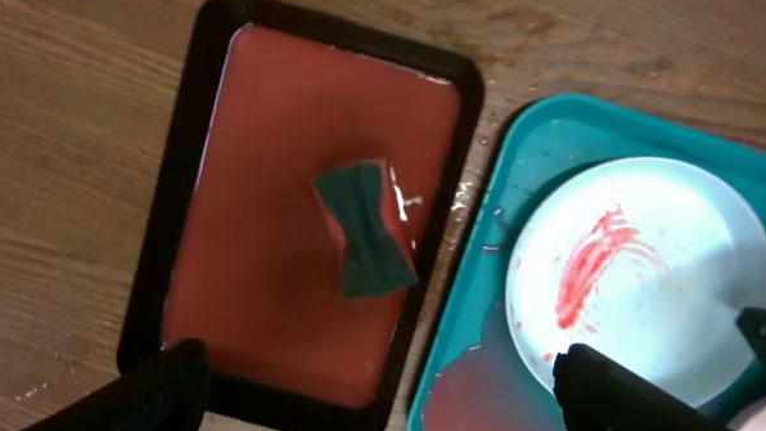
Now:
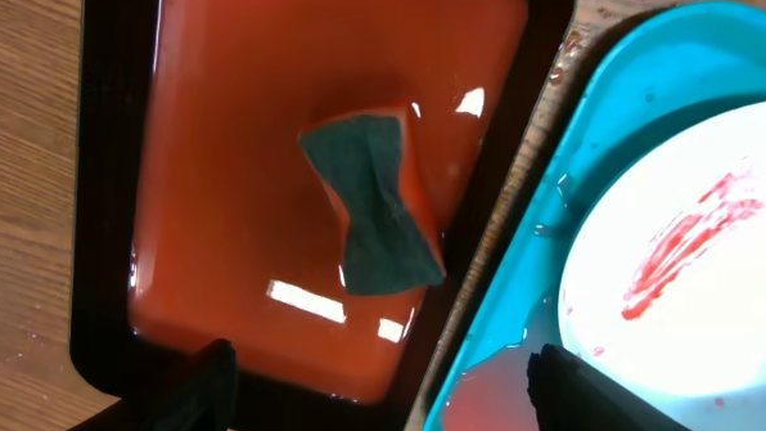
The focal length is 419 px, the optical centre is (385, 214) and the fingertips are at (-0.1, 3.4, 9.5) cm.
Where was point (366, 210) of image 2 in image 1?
[359, 229]
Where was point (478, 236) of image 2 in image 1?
[436, 251]
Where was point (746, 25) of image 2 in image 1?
[595, 107]
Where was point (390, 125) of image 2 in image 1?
[375, 169]
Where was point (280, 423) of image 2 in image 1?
[287, 422]
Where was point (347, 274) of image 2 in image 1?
[345, 282]
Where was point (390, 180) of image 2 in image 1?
[376, 208]
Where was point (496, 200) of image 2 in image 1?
[446, 225]
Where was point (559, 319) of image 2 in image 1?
[509, 324]
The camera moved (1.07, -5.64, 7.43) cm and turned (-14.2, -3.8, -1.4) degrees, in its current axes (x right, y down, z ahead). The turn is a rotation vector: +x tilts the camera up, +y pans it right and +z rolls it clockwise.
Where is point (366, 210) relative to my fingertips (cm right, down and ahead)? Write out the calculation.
Match in image 1: (359, 229)
Lens distortion: small
Corrected for the turn = (359, 229) rotated by (14.2, 3.8, 1.4) degrees = (388, 124)
Parallax in y = 124 - 210 = -86 px
Pixels from centre = 124 - 214 = -90 px
Depth = (focal length * move down - pixels from centre * move ahead) / parallax = (419 * (-5.64) - (-90) * 7.43) / (-86) = (-2363.16 - (-668.7)) / (-86) = -1694.46 / (-86) = 19.7 cm
Right of the camera = (x - centre x) * depth / focal length = (366 - 385) * 19.7 / 419 = -0.9 cm
Down from the camera = (y - centre y) * depth / focal length = (210 - 214) * 19.7 / 419 = -0.2 cm
From the fingertips = (right, down, depth) - fingertips = (-0.9, -0.2, 19.7) - (-0.1, 3.4, 9.5) = (-0.8, -3.6, 10.2) cm
Between the fingers? no
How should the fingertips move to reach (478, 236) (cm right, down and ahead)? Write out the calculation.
Match in image 1: (436, 251)
Lens distortion: small
Corrected for the turn = (436, 251) rotated by (14.2, 3.8, 1.4) degrees = (466, 148)
Parallax in y = 148 - 236 = -88 px
Pixels from centre = 148 - 214 = -66 px
Depth = (focal length * move down - pixels from centre * move ahead) / parallax = (419 * (-5.64) - (-66) * 7.43) / (-88) = (-2363.16 - (-490.38)) / (-88) = -1872.78 / (-88) = 21.3 cm
Right of the camera = (x - centre x) * depth / focal length = (478 - 385) * 21.3 / 419 = 4.7 cm
Down from the camera = (y - centre y) * depth / focal length = (236 - 214) * 21.3 / 419 = 1.1 cm
From the fingertips = (right, down, depth) - fingertips = (4.7, 1.1, 21.3) - (-0.1, 3.4, 9.5) = (4.8, -2.3, 11.8) cm
Between the fingers? no
